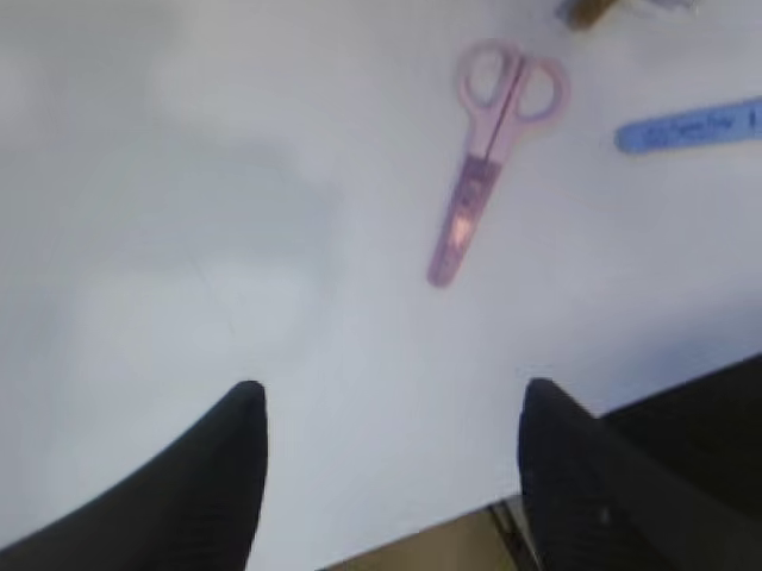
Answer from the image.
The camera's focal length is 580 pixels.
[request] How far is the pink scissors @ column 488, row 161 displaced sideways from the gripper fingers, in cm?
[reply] right: 4.8 centimetres
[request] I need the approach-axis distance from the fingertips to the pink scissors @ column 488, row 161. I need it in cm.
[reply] 18.6 centimetres
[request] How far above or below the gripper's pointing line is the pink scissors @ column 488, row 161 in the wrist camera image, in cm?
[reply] up: 2.1 centimetres
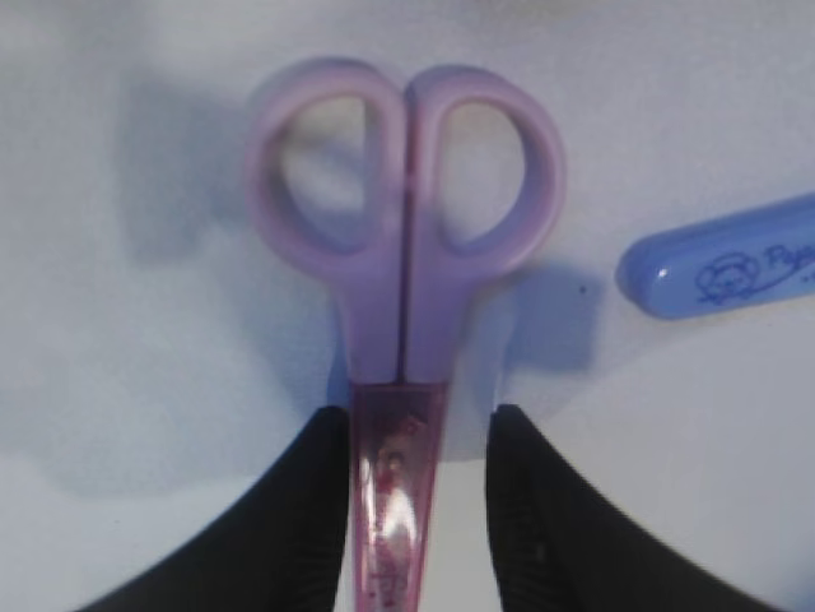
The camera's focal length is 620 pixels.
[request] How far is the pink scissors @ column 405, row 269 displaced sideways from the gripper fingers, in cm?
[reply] left: 0.3 centimetres
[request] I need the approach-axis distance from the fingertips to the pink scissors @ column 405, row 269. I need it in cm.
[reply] 0.5 centimetres
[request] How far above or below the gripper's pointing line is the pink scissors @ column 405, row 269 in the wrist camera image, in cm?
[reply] up: 3.9 centimetres
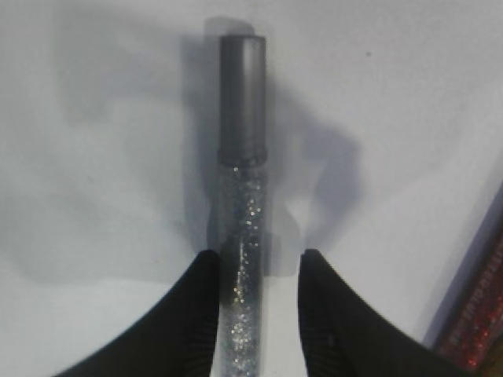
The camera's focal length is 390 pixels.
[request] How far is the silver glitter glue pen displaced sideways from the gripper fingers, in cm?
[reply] left: 0.5 centimetres
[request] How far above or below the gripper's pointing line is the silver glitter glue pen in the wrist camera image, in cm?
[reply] up: 3.2 centimetres
